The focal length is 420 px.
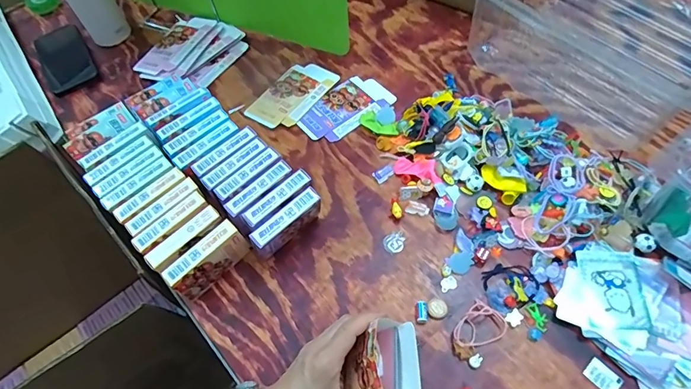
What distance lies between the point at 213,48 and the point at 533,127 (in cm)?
53.0

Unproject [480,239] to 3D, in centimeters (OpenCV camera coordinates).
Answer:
(16.9, 5.7, 51.9)

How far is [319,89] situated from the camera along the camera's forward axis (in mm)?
667

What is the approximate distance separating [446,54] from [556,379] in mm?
502

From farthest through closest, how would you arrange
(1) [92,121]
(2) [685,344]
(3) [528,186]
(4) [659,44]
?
(4) [659,44], (1) [92,121], (3) [528,186], (2) [685,344]

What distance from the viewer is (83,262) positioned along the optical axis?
0.902m

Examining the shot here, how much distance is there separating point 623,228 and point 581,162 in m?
0.096

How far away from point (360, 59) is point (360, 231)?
321 mm

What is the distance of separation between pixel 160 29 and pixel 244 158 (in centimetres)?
40.2

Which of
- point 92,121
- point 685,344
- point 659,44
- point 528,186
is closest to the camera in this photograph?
point 685,344

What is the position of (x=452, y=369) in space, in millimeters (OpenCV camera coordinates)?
(116, 190, 452)

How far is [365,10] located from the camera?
760 mm

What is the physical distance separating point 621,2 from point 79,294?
1.255 m

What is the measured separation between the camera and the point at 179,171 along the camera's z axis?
524mm

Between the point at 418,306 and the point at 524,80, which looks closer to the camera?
the point at 418,306

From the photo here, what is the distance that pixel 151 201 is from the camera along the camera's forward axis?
505 millimetres

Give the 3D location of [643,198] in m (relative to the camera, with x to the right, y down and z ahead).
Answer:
(0.378, 0.006, 0.527)

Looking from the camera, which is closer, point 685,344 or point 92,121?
point 685,344

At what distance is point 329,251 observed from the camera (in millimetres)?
529

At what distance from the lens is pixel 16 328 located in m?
0.877

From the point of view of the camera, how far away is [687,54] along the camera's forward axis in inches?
26.81

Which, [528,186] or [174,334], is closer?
[528,186]

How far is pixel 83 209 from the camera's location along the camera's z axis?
0.828 meters
